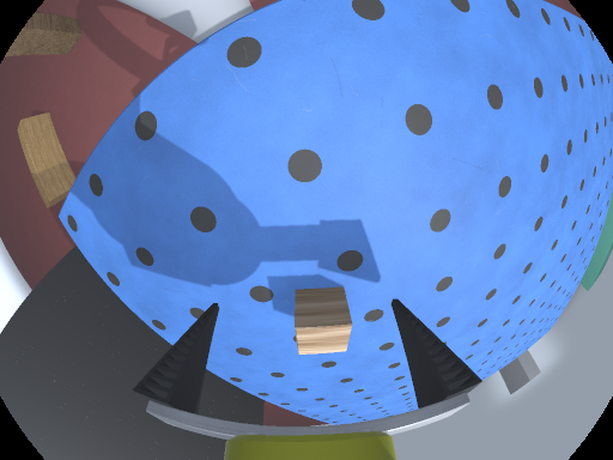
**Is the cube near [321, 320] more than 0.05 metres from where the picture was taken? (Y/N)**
Y

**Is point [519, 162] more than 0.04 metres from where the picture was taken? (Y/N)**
Y

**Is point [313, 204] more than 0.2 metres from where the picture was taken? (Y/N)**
N

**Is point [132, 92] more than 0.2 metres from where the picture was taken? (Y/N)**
Y

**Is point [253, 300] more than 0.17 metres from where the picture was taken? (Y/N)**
N

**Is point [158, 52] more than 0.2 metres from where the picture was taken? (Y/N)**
Y

